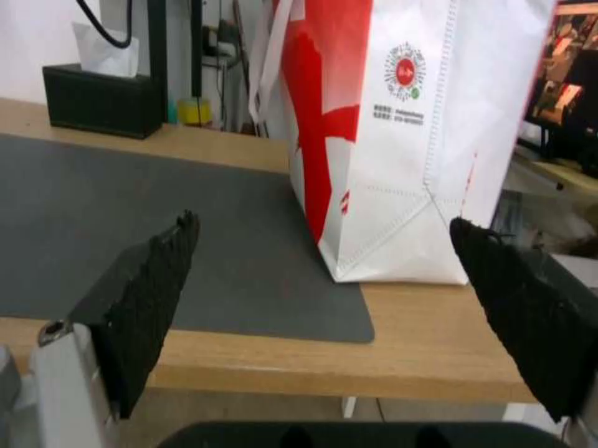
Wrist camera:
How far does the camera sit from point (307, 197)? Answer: 39.3 centimeters
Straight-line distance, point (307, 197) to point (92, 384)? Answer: 33.7 centimeters
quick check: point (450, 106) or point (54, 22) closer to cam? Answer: Point (450, 106)
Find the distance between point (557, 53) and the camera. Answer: 118.0 centimeters
